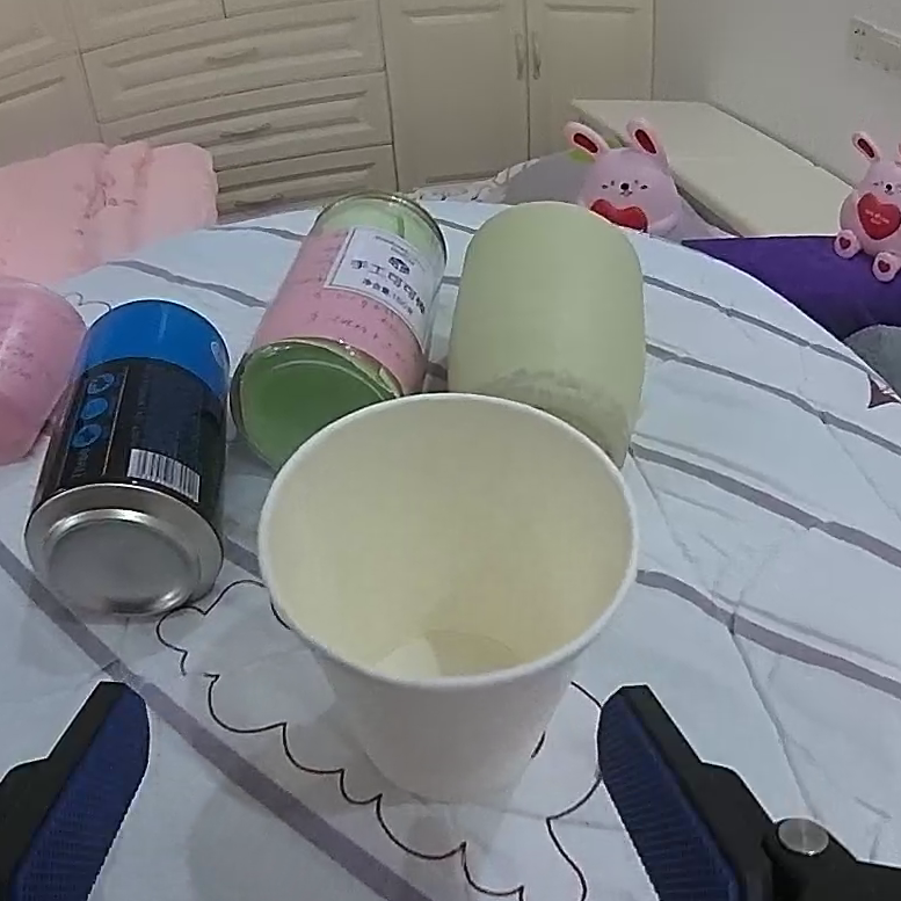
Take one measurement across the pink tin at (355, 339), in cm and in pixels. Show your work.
True size ≈ 6.2 cm
Edge pixels: (275, 296), (425, 376)
Apparent size = √((425 - 275)² + (376 - 296)²) = 170 px
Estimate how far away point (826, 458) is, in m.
0.250
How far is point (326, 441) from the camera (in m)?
0.150
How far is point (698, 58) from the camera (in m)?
1.435
